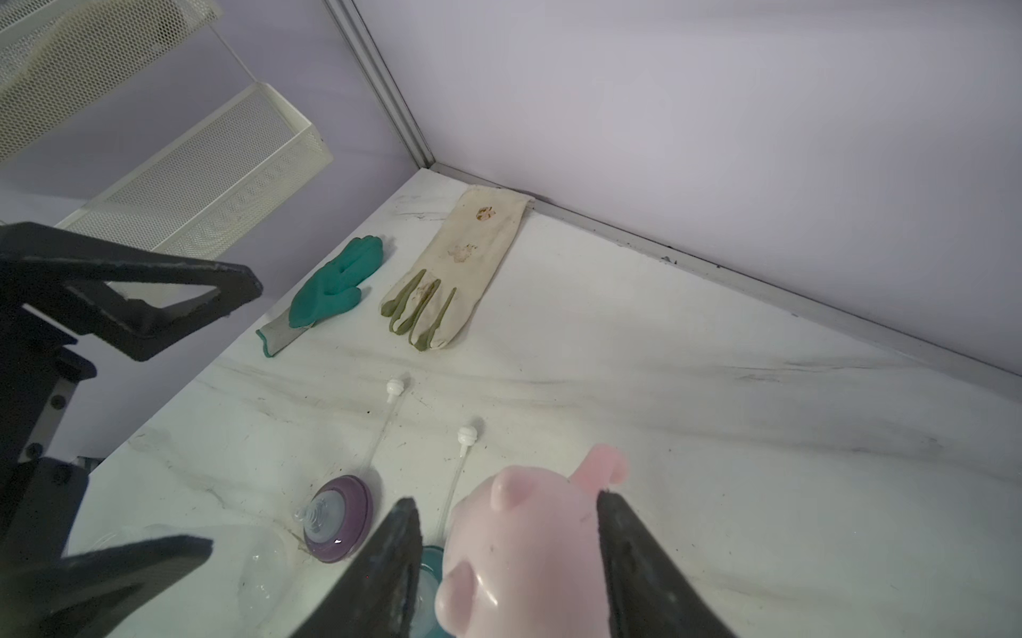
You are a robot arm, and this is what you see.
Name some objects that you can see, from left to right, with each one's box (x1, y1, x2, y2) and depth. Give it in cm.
1. white mesh basket: [57, 83, 333, 259]; 49.7 cm
2. green glove: [289, 236, 383, 328]; 54.0 cm
3. purple round container: [303, 475, 373, 563]; 33.5 cm
4. beige glove: [381, 186, 531, 350]; 45.8 cm
5. white ball-tipped stick: [433, 425, 478, 546]; 33.4 cm

